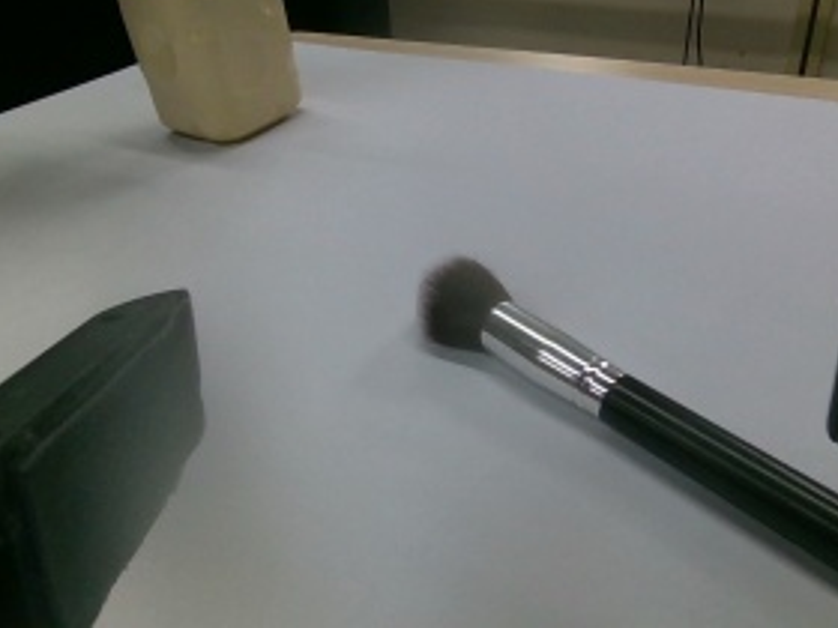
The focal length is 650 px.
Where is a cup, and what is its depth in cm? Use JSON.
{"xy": [202, 7], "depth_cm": 38.0}
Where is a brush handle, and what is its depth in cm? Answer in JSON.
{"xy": [797, 506], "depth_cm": 16.2}
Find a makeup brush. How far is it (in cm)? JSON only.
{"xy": [474, 321], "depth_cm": 22.8}
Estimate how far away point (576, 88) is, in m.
0.457
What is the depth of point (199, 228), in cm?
33.9
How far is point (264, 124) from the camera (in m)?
0.438
